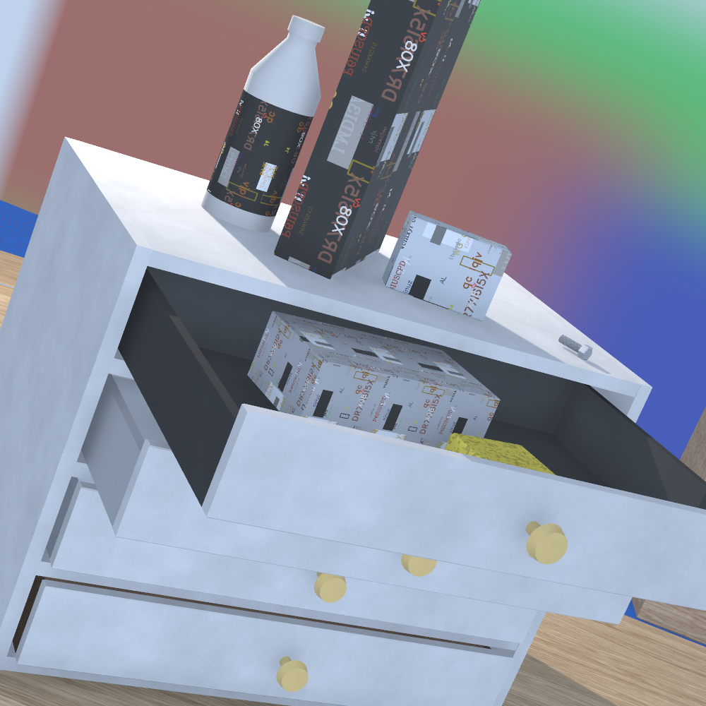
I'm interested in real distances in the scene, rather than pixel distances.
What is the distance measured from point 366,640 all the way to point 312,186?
1.319 feet

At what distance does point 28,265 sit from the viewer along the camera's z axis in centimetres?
130.9

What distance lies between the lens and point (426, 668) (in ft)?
4.193

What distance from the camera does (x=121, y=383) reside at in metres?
1.277

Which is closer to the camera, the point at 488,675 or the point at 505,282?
the point at 488,675

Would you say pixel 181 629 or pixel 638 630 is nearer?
pixel 181 629

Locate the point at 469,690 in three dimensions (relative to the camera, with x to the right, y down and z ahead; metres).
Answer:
(0.108, 0.314, 1.307)

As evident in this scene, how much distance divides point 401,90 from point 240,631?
470mm

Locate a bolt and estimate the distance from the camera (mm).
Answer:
[577, 347], 1259 mm

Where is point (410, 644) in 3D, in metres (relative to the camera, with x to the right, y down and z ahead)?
(0.052, 0.262, 1.260)

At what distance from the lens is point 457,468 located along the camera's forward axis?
906 mm

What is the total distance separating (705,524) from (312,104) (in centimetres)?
48.9

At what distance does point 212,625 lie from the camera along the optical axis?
3.861 ft

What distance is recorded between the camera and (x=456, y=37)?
125.3cm

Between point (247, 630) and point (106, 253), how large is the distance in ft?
1.123

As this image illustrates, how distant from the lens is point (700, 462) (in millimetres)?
4120

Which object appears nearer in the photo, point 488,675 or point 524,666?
point 488,675

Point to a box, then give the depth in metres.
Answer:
(368, 382), 1.069 metres

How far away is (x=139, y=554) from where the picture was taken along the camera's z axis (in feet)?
3.690
